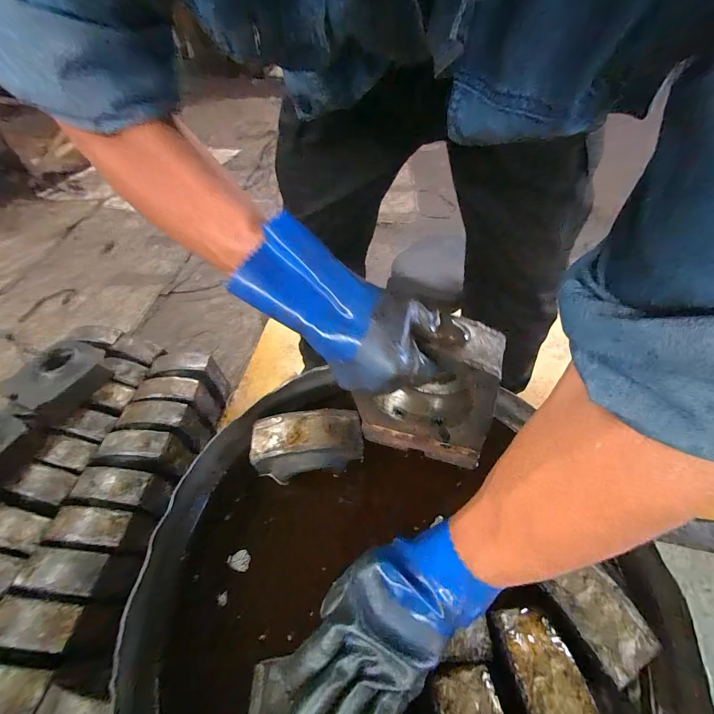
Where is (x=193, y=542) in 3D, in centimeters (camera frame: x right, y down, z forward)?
(-22.5, 25.5, 43.8)

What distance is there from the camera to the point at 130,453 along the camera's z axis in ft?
2.356

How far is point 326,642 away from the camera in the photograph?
293 mm

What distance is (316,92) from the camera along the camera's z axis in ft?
1.364

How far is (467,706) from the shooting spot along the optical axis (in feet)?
0.953

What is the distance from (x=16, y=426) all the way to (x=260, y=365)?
0.585 m

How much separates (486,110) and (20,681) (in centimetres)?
95.3

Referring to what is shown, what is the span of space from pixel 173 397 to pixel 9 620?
1.492ft

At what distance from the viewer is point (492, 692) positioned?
29.5 cm

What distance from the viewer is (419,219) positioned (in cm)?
174.4

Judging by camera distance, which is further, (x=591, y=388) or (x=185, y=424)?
(x=185, y=424)

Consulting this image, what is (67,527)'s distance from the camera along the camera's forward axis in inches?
25.02

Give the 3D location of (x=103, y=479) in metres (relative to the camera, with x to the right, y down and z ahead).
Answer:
(-0.533, 0.257, 0.667)

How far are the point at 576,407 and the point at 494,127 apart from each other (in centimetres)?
19.6

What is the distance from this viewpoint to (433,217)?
172.5cm

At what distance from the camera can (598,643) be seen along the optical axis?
0.302 m

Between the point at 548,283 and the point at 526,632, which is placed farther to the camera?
the point at 548,283

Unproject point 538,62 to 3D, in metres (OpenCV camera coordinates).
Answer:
(0.098, -0.160, 0.173)

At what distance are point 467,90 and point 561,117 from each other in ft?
0.216

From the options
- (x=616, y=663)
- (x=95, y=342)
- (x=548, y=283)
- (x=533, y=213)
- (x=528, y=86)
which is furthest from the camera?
(x=95, y=342)

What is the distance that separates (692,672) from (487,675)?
0.609ft

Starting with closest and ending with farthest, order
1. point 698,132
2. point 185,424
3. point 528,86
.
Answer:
1. point 698,132
2. point 528,86
3. point 185,424
